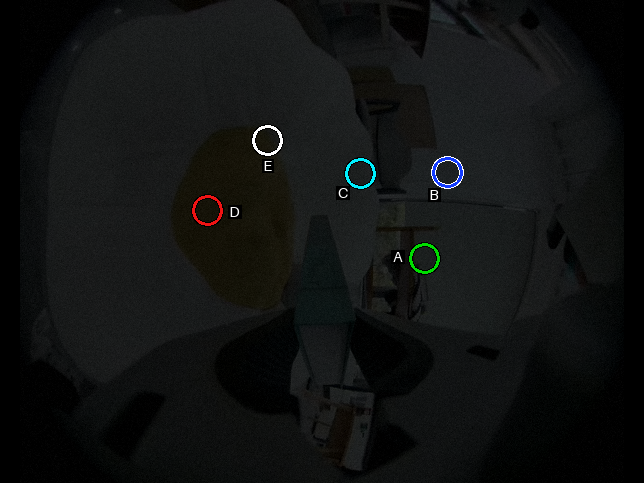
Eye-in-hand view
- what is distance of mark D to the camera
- 152 mm
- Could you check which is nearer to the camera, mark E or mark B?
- mark E
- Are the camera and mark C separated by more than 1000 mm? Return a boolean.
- false
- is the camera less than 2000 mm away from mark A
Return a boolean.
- true
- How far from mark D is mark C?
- 482 mm
